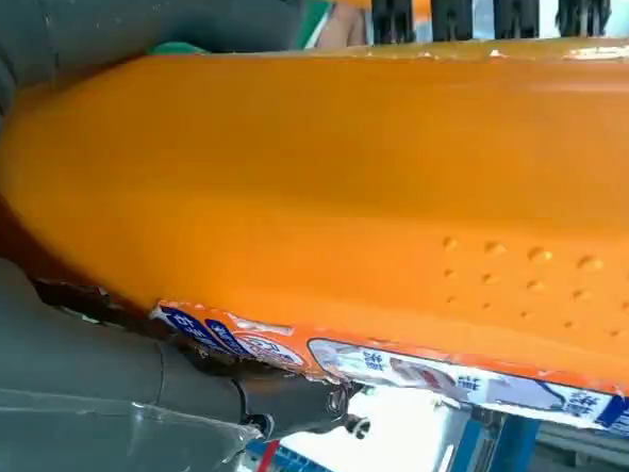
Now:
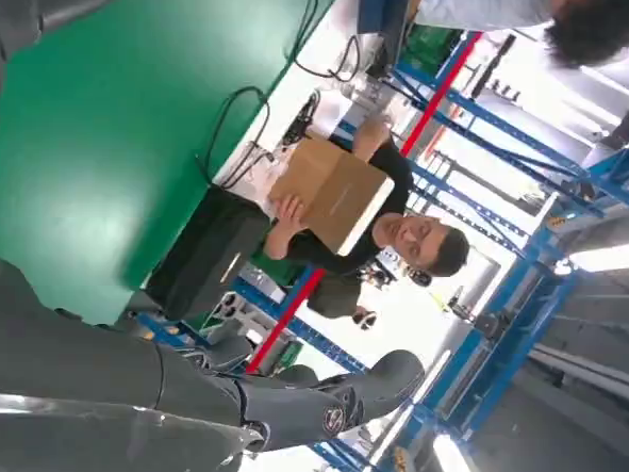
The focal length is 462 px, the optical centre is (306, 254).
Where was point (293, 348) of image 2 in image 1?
out of view
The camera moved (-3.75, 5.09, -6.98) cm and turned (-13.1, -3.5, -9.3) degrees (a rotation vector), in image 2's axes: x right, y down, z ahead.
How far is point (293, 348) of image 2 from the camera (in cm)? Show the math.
Same point in image 1: out of view, so can't triangulate
Depth ≈ 430.8 cm
